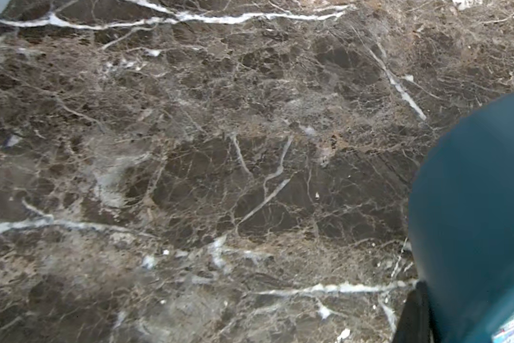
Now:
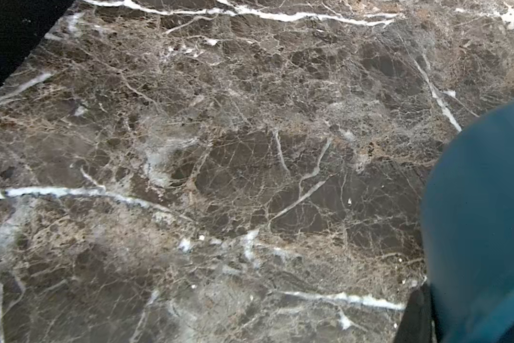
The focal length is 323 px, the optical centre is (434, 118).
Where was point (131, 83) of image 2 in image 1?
[69, 105]
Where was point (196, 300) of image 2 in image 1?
[167, 315]
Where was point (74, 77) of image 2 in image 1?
[2, 105]
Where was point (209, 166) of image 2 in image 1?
[166, 180]
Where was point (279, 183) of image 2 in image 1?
[243, 187]
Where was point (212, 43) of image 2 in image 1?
[155, 54]
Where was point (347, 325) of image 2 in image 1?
[326, 314]
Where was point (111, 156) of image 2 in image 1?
[55, 183]
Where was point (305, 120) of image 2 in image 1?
[263, 121]
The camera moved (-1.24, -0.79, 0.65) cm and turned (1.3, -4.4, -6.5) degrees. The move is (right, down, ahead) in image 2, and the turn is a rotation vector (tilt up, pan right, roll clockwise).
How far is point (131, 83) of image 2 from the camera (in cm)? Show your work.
In image 1: (69, 105)
Lens distortion: small
Corrected for the turn = (69, 105) rotated by (-1.3, 4.4, 6.5) degrees = (125, 76)
Disparity in y = 76 - 83 = -7 px, too small to triangulate
Depth ~ 26.4 cm
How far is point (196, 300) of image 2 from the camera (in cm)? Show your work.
In image 1: (167, 315)
Lens distortion: small, but non-square pixels can throw off triangulation
Depth ~ 21.4 cm
